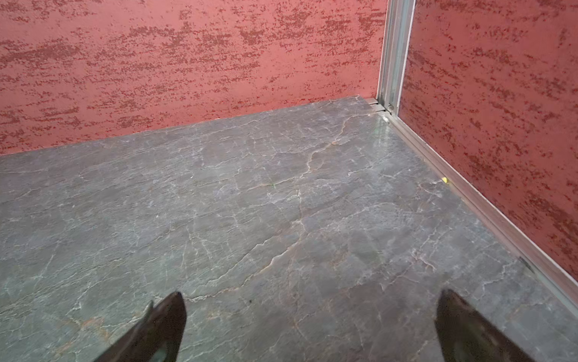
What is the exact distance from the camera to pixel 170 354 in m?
0.095

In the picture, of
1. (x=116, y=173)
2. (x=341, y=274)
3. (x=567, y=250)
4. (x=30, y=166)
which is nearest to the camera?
(x=341, y=274)

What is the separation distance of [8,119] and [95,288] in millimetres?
358

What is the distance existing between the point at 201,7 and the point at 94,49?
0.532 feet

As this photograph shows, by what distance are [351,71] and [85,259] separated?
1.481ft

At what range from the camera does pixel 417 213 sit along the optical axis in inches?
10.26

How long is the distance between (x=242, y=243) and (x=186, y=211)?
82 millimetres

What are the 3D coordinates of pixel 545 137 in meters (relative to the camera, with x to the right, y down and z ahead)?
(0.261, -0.041, 0.238)

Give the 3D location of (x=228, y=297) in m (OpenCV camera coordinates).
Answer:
(-0.048, 0.088, 0.220)

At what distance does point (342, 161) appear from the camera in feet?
1.097

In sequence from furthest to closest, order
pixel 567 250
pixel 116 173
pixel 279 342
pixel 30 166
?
1. pixel 30 166
2. pixel 116 173
3. pixel 567 250
4. pixel 279 342

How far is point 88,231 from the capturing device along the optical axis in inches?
11.38

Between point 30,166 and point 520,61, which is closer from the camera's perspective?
point 520,61

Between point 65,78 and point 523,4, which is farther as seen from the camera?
point 65,78

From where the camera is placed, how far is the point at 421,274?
215mm

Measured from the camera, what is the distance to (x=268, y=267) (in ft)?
0.772

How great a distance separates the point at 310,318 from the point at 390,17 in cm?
44.2

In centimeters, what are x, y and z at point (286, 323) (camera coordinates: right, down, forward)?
(-0.1, 9.9, 20.1)

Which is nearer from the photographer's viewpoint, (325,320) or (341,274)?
(325,320)

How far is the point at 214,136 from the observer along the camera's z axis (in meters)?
0.409

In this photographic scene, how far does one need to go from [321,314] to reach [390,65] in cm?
41.5

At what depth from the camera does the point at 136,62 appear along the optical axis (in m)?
0.392

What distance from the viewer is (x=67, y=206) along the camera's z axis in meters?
0.322
